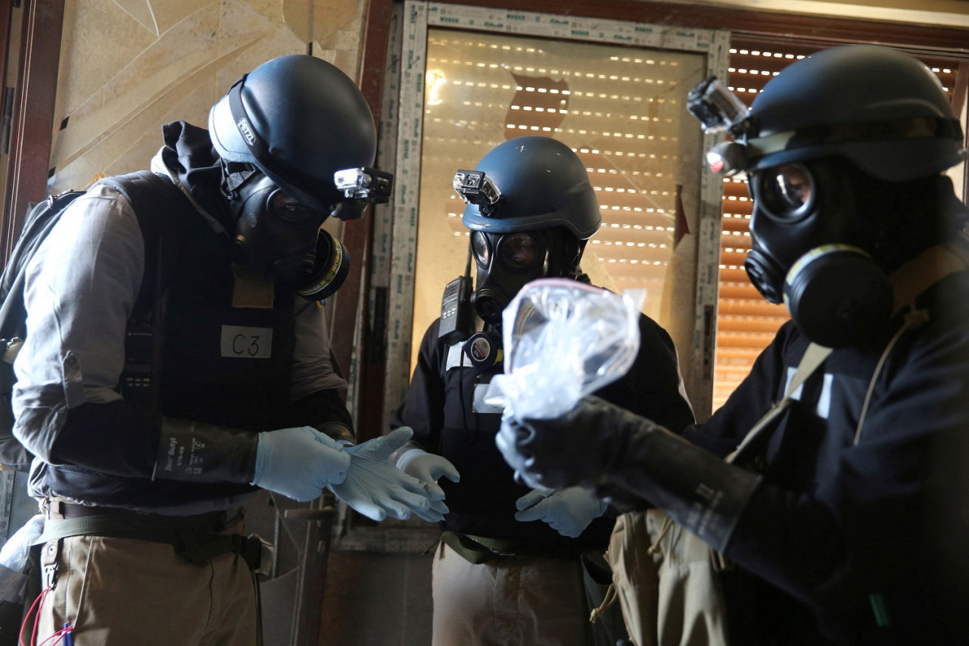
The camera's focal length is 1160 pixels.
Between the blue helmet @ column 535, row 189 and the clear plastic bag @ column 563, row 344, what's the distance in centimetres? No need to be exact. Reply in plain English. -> Roughly 97cm.
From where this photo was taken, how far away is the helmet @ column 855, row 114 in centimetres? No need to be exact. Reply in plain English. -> That's 137cm.
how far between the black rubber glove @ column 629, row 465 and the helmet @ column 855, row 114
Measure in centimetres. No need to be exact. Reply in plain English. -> Best guess: 50cm.
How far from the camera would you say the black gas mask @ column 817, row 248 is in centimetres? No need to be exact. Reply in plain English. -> The camera is 135cm from the black gas mask @ column 817, row 248.
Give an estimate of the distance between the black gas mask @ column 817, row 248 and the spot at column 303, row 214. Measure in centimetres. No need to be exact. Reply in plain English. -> Looks like 93cm.
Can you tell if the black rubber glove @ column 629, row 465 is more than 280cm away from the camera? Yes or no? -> No
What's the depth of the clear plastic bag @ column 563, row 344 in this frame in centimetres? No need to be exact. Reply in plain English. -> Its depth is about 133cm.
